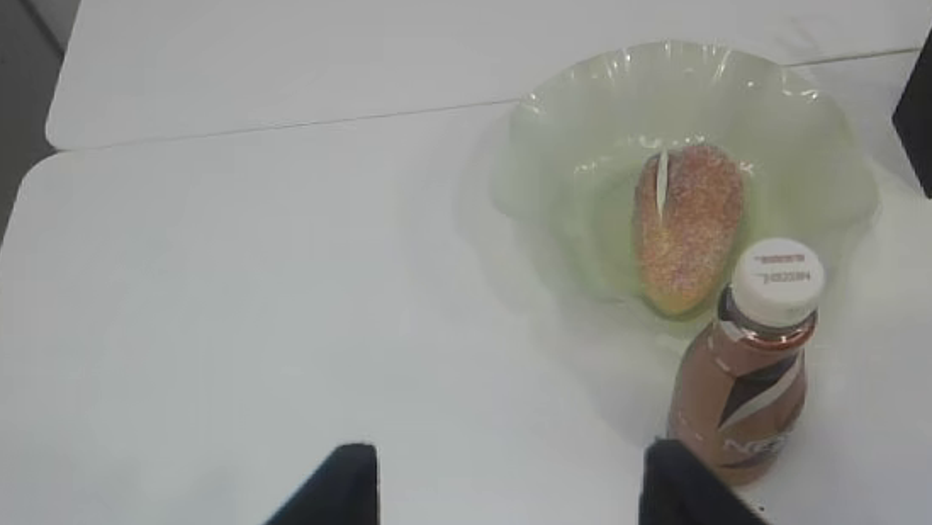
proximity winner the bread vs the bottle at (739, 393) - the bottle
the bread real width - 2.2 inches
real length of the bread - 3.9 inches
